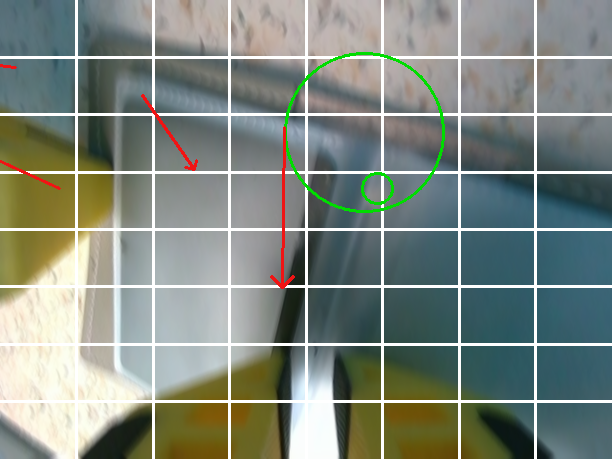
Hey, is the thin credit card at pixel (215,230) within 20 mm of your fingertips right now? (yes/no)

No

